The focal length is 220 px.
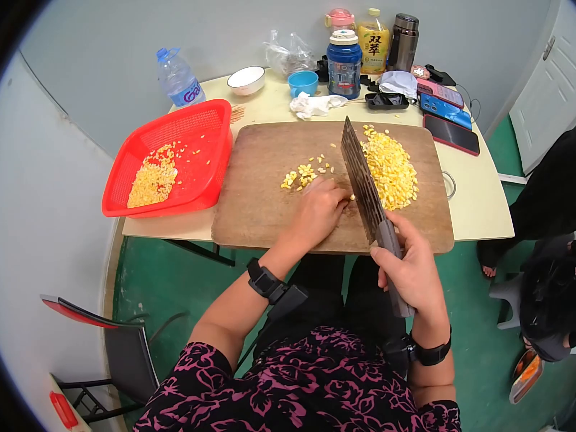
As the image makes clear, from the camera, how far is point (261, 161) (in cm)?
44.1

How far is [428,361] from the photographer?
0.675ft

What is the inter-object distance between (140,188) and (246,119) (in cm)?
34.6

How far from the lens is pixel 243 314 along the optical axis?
296mm

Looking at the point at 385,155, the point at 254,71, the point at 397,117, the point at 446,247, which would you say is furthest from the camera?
the point at 254,71

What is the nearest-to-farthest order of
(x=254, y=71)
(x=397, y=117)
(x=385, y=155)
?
(x=385, y=155) < (x=397, y=117) < (x=254, y=71)

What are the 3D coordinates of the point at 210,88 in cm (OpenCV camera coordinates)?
(-29.2, -45.4, 67.0)

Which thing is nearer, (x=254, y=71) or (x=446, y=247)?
(x=446, y=247)

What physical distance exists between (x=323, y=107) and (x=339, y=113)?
0.144ft

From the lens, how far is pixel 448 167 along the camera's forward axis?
1.243ft

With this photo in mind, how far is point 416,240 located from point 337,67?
434 millimetres

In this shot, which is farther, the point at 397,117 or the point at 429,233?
the point at 397,117

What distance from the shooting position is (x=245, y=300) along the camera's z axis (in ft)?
0.98

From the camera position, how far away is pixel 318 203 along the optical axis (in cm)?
31.4

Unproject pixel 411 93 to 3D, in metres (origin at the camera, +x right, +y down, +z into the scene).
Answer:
(0.329, -0.340, 0.468)

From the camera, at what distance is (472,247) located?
944mm

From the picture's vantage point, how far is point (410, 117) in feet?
1.51

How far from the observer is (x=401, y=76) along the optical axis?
1.554 ft

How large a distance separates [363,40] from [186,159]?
0.58 m

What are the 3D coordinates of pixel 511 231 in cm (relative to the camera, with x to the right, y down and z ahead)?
(50.1, 3.5, 30.6)

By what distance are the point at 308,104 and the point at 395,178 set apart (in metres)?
0.28

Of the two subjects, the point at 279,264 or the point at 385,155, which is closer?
the point at 279,264

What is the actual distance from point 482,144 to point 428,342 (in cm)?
51.3
